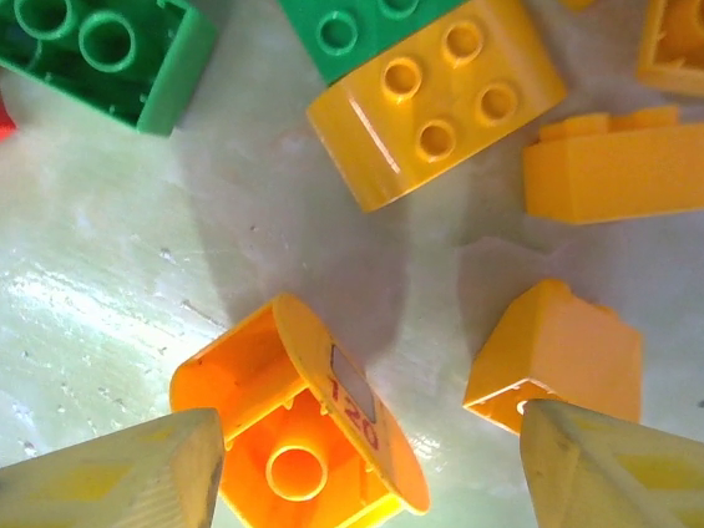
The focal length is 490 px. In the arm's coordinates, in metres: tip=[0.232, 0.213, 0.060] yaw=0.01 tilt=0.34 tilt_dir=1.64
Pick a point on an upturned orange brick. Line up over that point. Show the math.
Upturned orange brick: at (298, 437)
Going straight down, the gripper lands at: (373, 345)
Offset right in the image ≈ -0.016 m
Offset up in the image ≈ -0.008 m
Image right, in the arm's axes = (cos(yaw), sin(yaw)) = (cos(0.01), sin(0.01)) = (1.000, 0.010)
Image up, in the arm's axes = (-sin(yaw), cos(yaw)) = (-0.010, 1.000)
Move = offset right · image right + offset up · image up = -0.016 · (1.000, 0.010) + (-0.008) · (-0.010, 1.000) = (-0.016, -0.008) m
Target = tip + move = (0.232, 0.213) + (-0.016, -0.008) = (0.216, 0.205) m
Length of the move = √((-0.016)² + (-0.008)²) = 0.018 m
Already lined up (within 0.02 m)? 0.018 < 0.02, so yes
